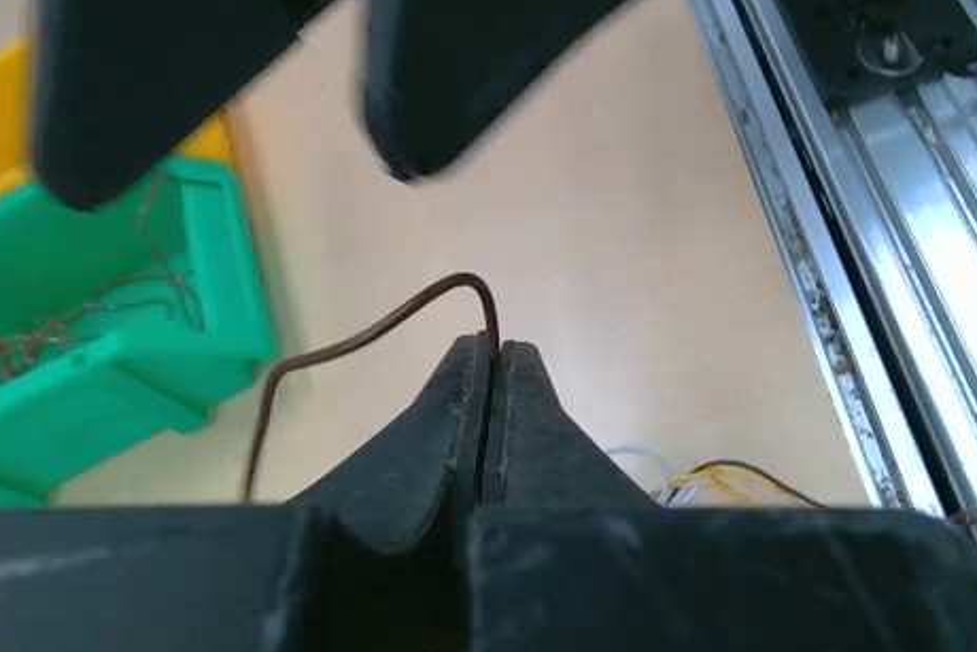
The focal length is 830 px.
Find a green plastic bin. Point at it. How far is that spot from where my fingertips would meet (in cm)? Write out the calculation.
Where the fingertips would meet: at (498, 355), depth: about 14.9 cm
Green plastic bin: at (139, 368), depth: about 34.1 cm
Forward = object depth - fingertip depth = 34.1 - 14.9 = 19.2 cm
Right of the fingertips: about -15.6 cm
Down from the fingertips: about 2.7 cm
Distance = sqrt(forward^2 + right^2 + down^2) = sqrt(19.2^2 + (-15.6)^2 + 2.7^2) = 24.9 cm
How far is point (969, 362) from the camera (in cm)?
30.3
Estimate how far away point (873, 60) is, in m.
0.37
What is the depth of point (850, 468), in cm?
29.7
